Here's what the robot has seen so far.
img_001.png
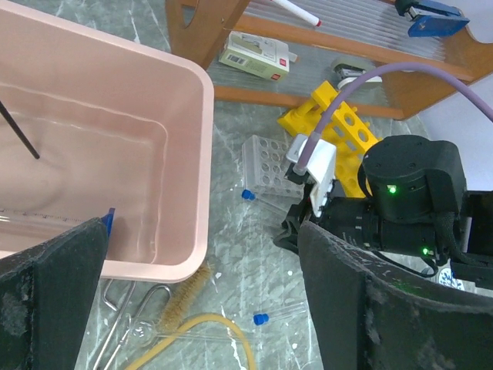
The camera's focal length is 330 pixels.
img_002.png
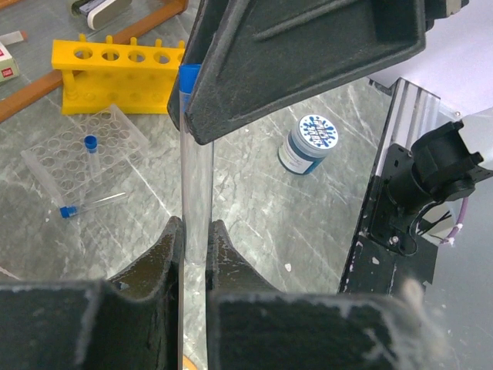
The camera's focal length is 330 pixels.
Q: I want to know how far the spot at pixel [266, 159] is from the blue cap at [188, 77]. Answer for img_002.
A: approx. 40.6 cm
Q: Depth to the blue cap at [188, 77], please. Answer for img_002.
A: approx. 10.9 cm
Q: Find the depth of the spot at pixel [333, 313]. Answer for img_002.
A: approx. 3.3 cm
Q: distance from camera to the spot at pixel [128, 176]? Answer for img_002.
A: approx. 42.8 cm
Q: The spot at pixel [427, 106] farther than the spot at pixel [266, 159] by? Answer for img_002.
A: approx. 18.1 cm
